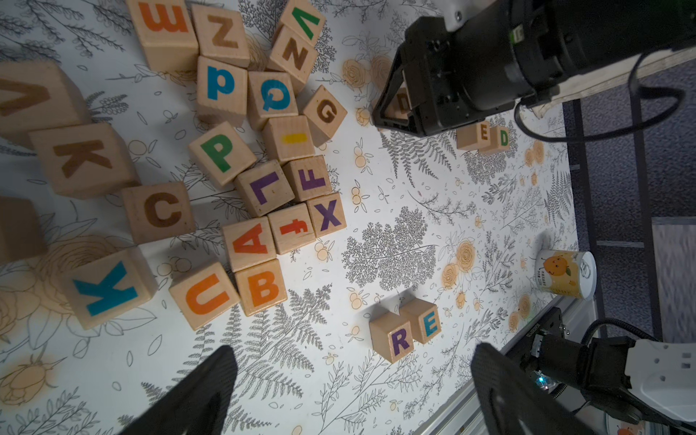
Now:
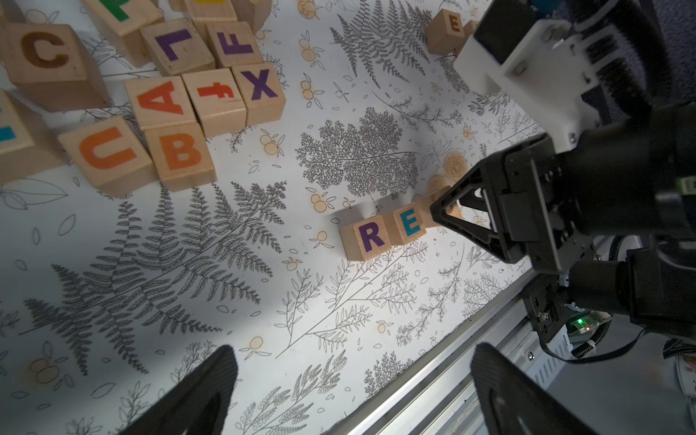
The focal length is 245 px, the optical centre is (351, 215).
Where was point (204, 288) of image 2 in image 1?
[260, 388]
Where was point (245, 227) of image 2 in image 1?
[296, 330]
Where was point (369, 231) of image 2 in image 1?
[399, 337]
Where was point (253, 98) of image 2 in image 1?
[322, 229]
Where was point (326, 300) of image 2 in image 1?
[353, 387]
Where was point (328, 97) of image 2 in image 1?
[372, 201]
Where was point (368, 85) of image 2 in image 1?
[405, 185]
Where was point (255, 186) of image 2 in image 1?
[307, 291]
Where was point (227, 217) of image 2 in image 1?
[283, 322]
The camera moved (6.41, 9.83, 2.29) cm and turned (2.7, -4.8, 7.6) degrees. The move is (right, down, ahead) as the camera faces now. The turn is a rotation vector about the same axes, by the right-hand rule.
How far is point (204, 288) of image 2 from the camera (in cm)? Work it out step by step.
Match in image 1: (260, 388)
Lens distortion: small, but non-square pixels can throw off triangulation
Depth by eye ≈ 17.0 cm
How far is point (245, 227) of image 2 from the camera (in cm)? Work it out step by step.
Match in image 1: (296, 330)
Lens distortion: small, but non-square pixels can throw off triangulation
Depth by eye ≈ 18.6 cm
